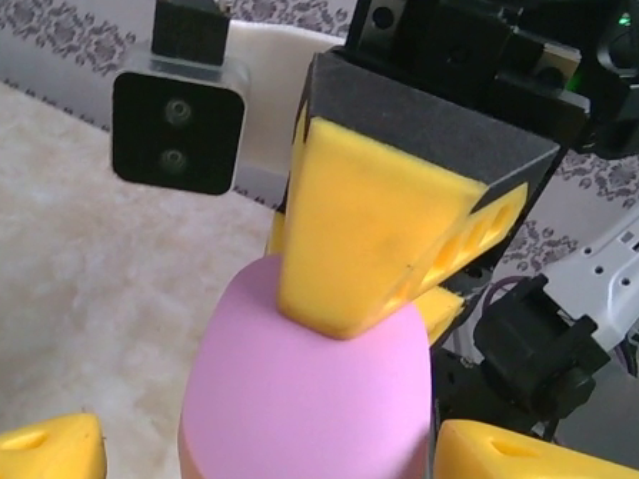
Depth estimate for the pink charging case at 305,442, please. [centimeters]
8.7 cm
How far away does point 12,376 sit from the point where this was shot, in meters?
0.352 m
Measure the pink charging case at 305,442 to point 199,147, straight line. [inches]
4.6 in
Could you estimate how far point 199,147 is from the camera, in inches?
7.1 in
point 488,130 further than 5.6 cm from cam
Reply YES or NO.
YES
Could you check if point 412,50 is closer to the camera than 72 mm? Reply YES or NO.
NO
